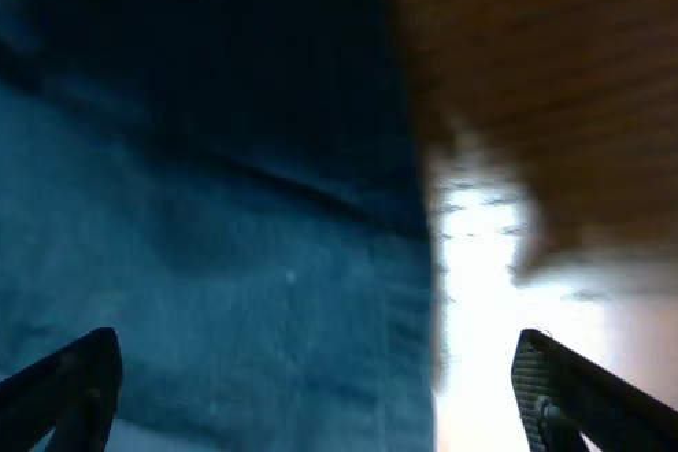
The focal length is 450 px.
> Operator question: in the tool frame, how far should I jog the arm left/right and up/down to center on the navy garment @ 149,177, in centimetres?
Left 4.7 cm, then up 2.5 cm.
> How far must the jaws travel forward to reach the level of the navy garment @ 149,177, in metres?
0.046 m.
